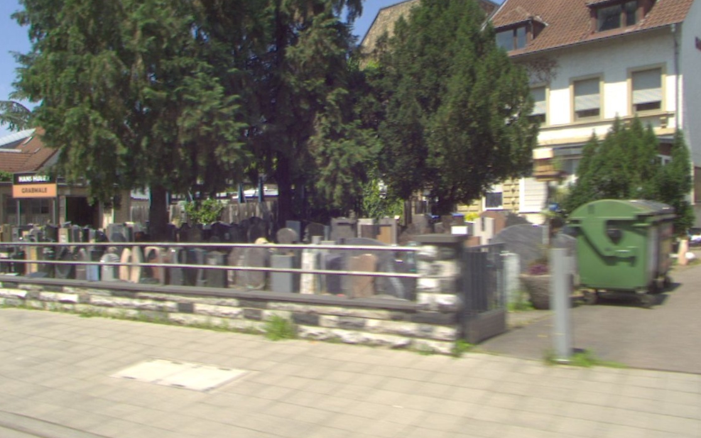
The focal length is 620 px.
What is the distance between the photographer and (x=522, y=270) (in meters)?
10.4

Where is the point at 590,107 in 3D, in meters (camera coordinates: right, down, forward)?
(9.87, -4.45, 26.03)

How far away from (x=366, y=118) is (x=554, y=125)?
37.0ft

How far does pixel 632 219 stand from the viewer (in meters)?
8.46

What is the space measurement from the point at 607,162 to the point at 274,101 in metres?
9.02

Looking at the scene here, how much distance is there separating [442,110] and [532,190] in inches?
345

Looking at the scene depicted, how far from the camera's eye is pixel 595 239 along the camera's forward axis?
8.71 meters

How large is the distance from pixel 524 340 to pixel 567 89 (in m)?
21.9

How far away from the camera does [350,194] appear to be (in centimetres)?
1735

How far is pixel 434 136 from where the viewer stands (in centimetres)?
1749

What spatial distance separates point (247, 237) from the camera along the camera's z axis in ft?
56.6

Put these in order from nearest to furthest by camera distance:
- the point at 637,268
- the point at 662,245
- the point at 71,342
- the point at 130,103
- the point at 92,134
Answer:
the point at 71,342 < the point at 637,268 < the point at 662,245 < the point at 92,134 < the point at 130,103

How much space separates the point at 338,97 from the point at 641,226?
1085 cm

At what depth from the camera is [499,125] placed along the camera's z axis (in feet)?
55.9

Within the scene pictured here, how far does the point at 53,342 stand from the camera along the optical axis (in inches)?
288

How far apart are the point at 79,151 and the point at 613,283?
994cm

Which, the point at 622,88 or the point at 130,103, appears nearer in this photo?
the point at 130,103

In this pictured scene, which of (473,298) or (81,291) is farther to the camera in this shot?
(81,291)

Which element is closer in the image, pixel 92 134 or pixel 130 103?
pixel 92 134

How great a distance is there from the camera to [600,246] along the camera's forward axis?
28.4 ft

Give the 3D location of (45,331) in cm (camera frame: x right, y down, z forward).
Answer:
(-398, 141, 785)

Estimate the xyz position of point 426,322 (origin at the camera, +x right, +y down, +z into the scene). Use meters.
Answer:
(0.76, 1.01, 6.27)

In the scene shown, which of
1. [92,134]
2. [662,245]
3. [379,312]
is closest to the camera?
[379,312]
